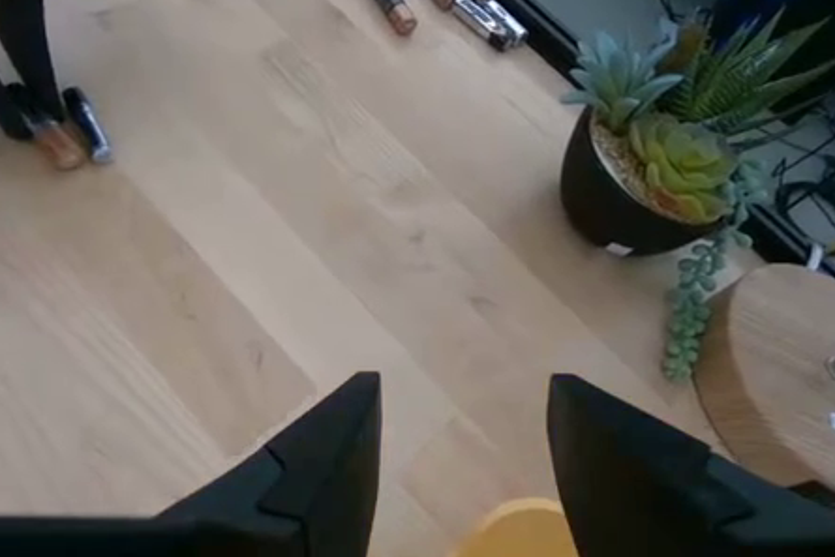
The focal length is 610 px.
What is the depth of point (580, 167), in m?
0.34
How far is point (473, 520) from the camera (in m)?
0.26
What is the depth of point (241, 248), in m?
0.29
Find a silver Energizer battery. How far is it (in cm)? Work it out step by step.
Pixel: (475, 17)
Opposite edges: (456, 0), (509, 45)
Span in pixels = √((509 − 456)² + (45 − 0)²) = 70 px
Actual span ≈ 5.1 cm
Depth = focal length × actual span / span in pixels = 610 × 5.1 / 70 = 44.4 cm
